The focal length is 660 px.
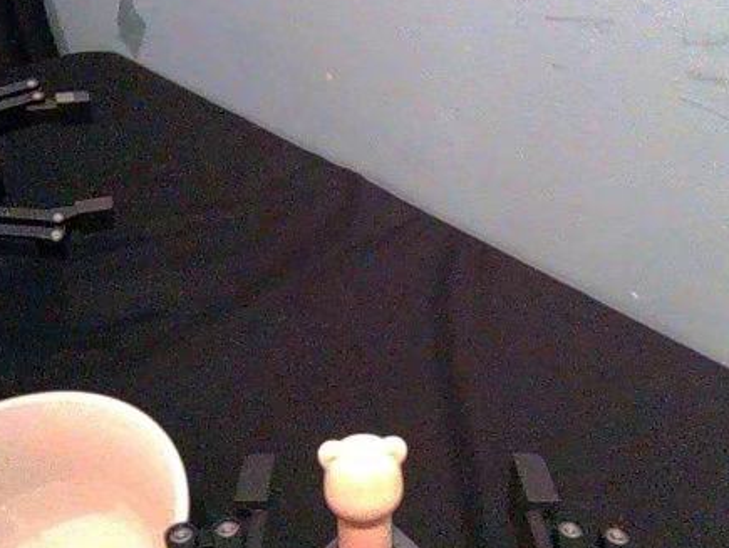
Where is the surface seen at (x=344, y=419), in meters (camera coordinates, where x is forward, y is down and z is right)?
(0.364, 0.080, -0.011)

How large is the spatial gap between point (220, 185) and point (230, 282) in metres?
0.134

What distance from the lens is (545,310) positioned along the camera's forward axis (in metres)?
0.432

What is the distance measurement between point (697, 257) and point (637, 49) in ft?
0.415

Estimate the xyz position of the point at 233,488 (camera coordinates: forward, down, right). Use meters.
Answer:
(0.331, 0.107, -0.065)

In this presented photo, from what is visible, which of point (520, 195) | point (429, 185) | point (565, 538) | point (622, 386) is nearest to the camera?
point (565, 538)

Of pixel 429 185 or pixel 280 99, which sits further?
pixel 280 99

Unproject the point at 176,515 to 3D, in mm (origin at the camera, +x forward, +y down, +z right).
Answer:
(242, 89, -69)

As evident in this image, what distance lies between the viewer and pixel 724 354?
40.6 centimetres

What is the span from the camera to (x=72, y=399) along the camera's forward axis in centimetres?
28.4

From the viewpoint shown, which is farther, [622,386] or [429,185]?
[429,185]

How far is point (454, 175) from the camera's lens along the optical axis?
1.638 ft

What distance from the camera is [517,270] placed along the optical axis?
18.26 inches

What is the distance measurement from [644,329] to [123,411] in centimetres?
31.2

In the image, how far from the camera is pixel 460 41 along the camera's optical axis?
1.445 feet

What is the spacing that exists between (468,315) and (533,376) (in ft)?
0.201

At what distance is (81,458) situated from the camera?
11.53 inches

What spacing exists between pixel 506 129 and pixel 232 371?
24.0 cm

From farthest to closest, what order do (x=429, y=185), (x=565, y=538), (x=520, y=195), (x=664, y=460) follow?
(x=429, y=185), (x=520, y=195), (x=664, y=460), (x=565, y=538)

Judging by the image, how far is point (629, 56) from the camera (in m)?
0.363

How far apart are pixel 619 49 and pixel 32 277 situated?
407 mm

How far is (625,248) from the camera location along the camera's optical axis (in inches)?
16.60

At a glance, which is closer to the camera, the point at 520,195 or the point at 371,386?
the point at 371,386
